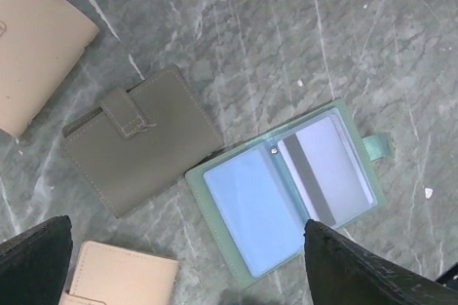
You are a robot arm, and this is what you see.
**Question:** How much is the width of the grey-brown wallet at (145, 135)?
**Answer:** Approximately 0.101 m.

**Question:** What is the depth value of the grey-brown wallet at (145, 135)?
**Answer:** 0.316 m.

